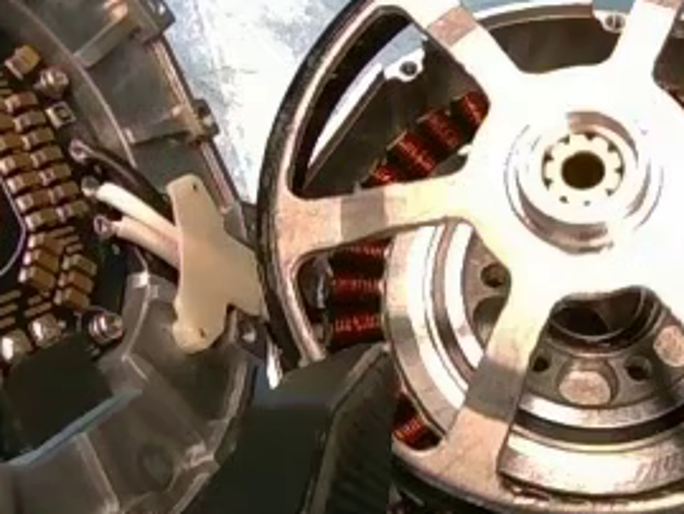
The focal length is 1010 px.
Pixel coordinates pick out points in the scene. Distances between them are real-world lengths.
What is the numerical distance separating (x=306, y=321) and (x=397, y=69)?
0.04 metres

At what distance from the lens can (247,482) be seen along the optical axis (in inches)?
3.05

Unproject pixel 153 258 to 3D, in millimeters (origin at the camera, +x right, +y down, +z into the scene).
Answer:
(-24, 0, 133)

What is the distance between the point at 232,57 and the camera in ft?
0.67

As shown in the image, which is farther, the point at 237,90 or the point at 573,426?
the point at 237,90

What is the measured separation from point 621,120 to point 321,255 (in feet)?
0.13

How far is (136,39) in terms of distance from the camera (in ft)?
0.45

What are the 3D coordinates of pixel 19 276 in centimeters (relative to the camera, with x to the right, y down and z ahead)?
(-3.7, 0.2, 12.4)

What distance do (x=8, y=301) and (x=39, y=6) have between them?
38mm

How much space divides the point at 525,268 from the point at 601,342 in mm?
19

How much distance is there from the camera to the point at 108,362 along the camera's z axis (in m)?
0.13

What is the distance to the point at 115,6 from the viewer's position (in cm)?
13.7

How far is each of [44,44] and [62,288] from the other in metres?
0.03

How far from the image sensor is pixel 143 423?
12.6 cm

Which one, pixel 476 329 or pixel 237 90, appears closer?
pixel 476 329

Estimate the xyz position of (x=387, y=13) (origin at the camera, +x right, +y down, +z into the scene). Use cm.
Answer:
(0.6, -3.2, 13.2)

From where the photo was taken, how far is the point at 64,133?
0.434 feet

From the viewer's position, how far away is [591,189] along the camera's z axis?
121mm

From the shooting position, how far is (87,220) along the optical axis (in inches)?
5.16
